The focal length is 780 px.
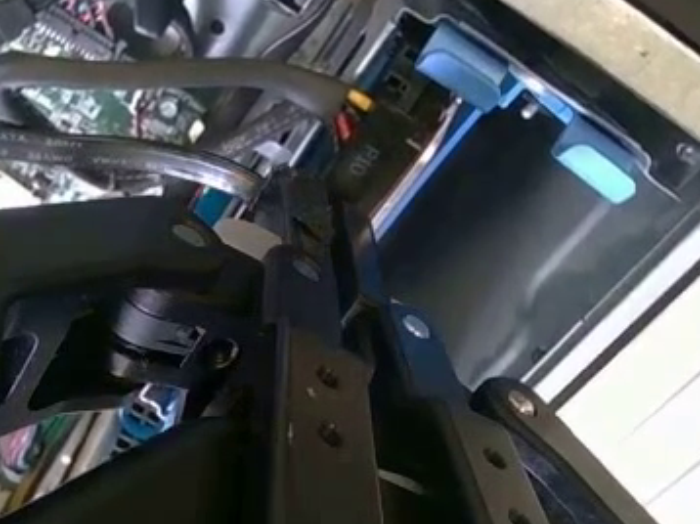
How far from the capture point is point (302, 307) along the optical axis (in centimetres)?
10.7

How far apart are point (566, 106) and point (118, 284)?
0.327 ft

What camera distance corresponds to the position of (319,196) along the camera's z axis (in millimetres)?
142

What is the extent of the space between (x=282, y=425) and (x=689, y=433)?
350 mm

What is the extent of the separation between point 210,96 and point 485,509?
23.4cm

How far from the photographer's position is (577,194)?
0.205 metres

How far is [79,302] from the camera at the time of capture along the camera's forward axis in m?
0.092

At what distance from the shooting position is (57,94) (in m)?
0.288

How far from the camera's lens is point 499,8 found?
0.477 ft

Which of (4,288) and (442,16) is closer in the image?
(4,288)

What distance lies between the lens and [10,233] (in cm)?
8.9

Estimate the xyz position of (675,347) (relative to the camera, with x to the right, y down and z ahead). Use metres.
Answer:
(0.145, 0.038, 0.359)

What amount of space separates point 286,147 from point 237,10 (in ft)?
0.337

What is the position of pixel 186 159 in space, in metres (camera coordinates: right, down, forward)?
(-0.032, -0.020, 0.150)

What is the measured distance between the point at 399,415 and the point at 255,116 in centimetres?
12.6

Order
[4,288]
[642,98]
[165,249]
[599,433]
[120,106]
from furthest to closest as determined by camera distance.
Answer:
[599,433] → [120,106] → [642,98] → [165,249] → [4,288]

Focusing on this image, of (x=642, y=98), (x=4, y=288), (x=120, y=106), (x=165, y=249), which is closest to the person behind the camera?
(x=4, y=288)

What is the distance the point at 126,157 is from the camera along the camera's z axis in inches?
5.84

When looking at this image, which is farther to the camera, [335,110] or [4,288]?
[335,110]

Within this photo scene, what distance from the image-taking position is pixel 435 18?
145 mm

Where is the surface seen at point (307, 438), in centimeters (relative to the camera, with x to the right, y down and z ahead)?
(-0.4, 1.8, 8.1)

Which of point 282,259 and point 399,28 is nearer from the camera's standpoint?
point 282,259

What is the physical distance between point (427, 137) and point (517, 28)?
26 millimetres
